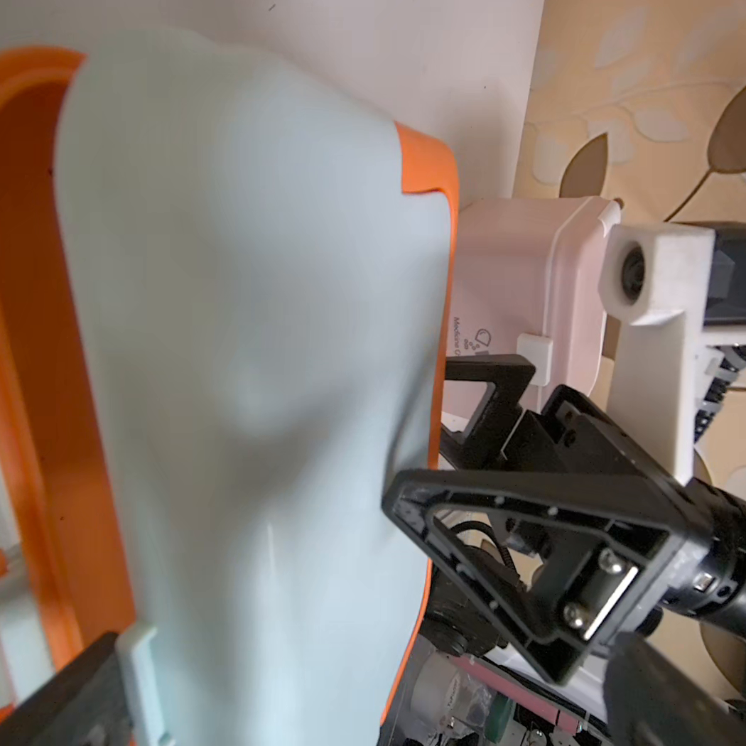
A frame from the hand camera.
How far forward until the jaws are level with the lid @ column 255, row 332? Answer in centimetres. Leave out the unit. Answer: 1.9
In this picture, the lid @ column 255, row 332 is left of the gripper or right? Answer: left
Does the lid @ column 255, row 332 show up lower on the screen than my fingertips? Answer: no
